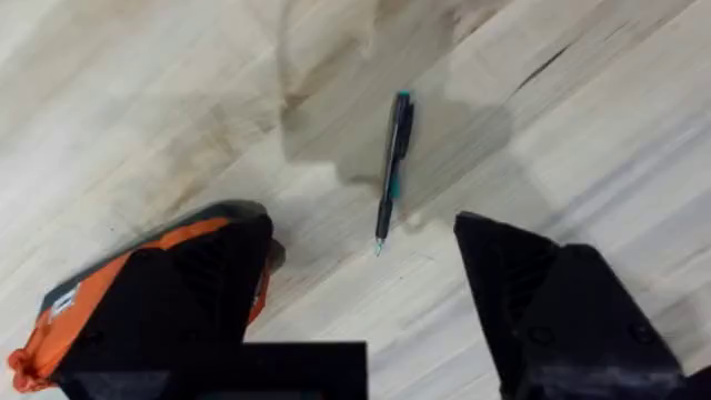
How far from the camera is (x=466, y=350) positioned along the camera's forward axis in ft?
1.323

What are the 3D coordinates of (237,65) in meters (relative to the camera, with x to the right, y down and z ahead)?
(-0.100, -0.105, 0.331)

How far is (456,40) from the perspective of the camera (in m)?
0.324

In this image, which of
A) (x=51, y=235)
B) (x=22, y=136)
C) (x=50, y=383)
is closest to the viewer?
(x=50, y=383)

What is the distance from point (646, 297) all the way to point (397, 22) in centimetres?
34.0

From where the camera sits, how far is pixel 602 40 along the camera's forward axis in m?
0.322

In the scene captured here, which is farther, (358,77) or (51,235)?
(51,235)

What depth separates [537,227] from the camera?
36.4 cm

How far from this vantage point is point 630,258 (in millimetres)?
371

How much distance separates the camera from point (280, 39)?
326mm

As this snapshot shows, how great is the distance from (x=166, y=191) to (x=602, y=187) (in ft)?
1.259

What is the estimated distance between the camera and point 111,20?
324mm

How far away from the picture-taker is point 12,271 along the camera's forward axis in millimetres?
385

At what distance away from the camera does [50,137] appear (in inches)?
13.75

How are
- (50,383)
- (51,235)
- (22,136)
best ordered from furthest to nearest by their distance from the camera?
(51,235), (22,136), (50,383)

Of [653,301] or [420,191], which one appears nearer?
[420,191]

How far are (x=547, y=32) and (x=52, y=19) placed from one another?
39.4 cm

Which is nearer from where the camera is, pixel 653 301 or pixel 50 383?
pixel 50 383

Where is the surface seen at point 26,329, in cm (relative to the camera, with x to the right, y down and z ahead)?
(-33.2, 13.5, 40.4)

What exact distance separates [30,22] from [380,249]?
343mm

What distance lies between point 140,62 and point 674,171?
45.9 cm

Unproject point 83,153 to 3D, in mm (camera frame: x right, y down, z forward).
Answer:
(-240, -35, 353)

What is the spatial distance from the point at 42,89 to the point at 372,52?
27.7 centimetres
